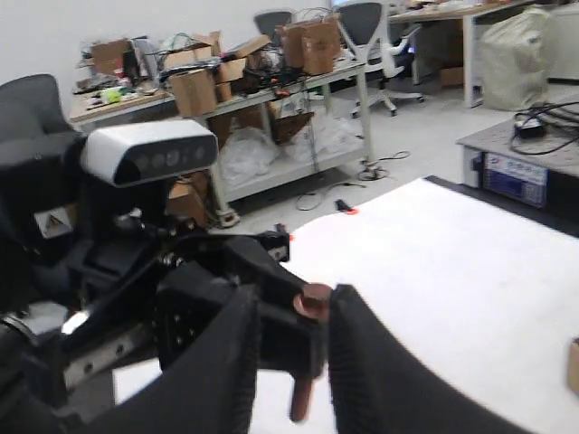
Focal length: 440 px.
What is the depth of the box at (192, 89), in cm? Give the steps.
Actual size ≈ 20.3 cm
Opposite edges: (189, 72), (199, 115)
Apparent size = √((199 - 189)² + (115 - 72)²) = 44 px
Depth = focal length · actual size / apparent size = 440 · 20.3 / 44 = 203.0 cm
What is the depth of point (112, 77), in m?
3.216
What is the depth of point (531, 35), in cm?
302.1
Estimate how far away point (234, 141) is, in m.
2.629
